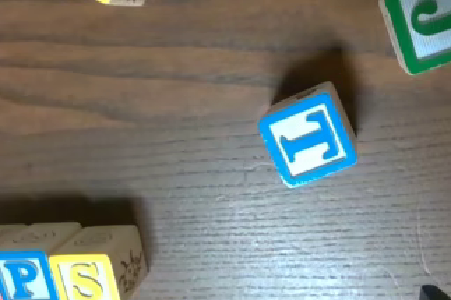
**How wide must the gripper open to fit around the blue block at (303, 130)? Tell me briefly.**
It's about 0.031 metres across.

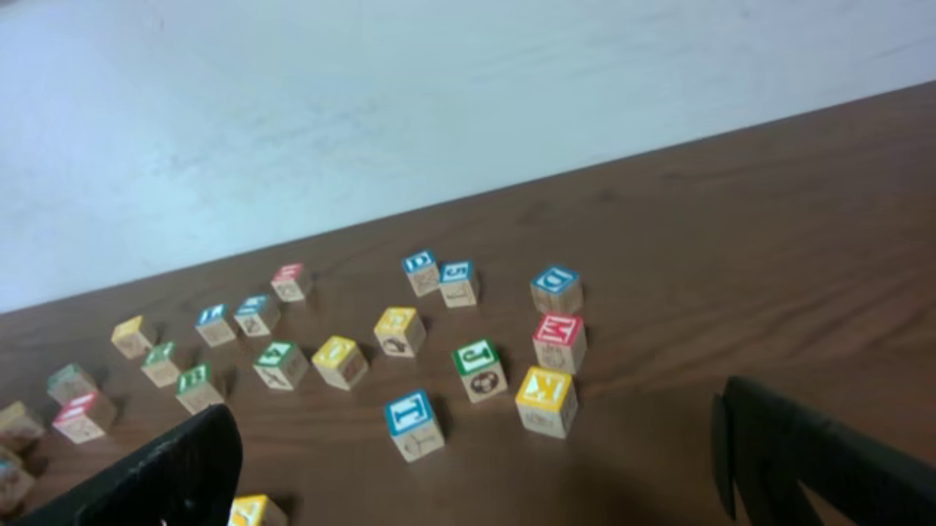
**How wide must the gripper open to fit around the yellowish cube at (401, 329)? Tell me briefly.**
It's about 0.043 metres across.

